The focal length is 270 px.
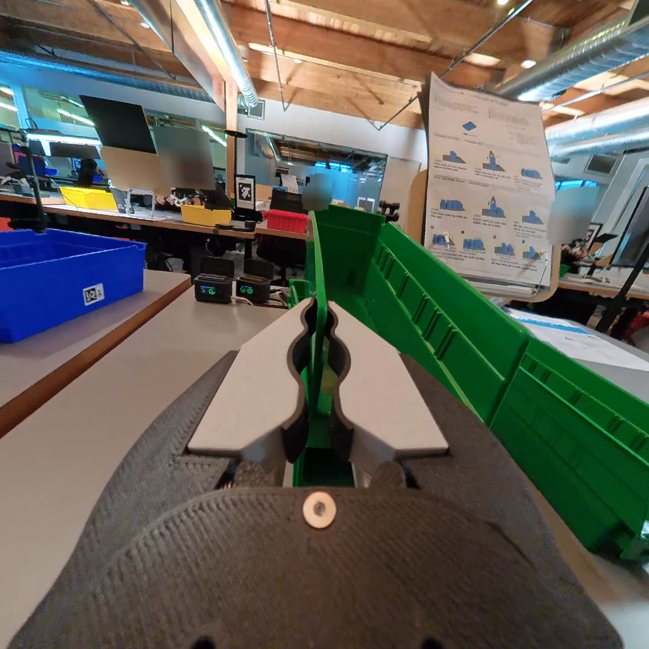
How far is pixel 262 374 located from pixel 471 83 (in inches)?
262.73

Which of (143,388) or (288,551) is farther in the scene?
(143,388)

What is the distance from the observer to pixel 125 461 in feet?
0.202

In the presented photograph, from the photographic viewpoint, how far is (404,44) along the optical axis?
4.349m

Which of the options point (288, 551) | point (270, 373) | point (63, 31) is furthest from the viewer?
point (63, 31)

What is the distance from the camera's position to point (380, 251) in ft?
1.097

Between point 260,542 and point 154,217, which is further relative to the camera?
point 154,217

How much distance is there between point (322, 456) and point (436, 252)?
1.523 feet

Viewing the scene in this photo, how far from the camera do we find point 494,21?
3.389 m

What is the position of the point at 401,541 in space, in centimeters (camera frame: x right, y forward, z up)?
(1.3, 4.6, -3.7)

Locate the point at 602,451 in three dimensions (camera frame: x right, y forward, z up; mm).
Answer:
(228, 223, -104)

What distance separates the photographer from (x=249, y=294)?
25.54 inches

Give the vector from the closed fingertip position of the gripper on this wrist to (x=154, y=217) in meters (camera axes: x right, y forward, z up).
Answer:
(-1.107, 1.621, 0.680)

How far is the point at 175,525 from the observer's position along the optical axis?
48mm

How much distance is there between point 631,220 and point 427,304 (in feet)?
5.081

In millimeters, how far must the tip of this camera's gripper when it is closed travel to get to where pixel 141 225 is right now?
2076

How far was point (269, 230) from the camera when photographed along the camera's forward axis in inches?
68.22

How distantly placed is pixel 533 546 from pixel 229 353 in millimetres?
89

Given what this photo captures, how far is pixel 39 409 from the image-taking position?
0.282 m

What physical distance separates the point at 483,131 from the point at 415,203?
0.243 metres

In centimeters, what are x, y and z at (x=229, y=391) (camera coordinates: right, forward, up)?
(-2.8, 7.9, -1.9)

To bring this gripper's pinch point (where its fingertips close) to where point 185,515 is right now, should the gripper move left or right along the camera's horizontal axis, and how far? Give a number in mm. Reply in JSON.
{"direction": "left", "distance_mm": 25}

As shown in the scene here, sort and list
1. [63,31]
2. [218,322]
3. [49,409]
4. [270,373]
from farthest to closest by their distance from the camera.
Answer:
[63,31] → [218,322] → [49,409] → [270,373]

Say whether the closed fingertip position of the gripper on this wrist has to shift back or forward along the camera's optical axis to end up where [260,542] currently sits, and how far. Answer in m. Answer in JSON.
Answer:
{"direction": "back", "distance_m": 0.107}

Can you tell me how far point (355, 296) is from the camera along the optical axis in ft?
1.233

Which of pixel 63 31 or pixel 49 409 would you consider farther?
pixel 63 31

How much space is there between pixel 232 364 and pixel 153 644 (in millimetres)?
61
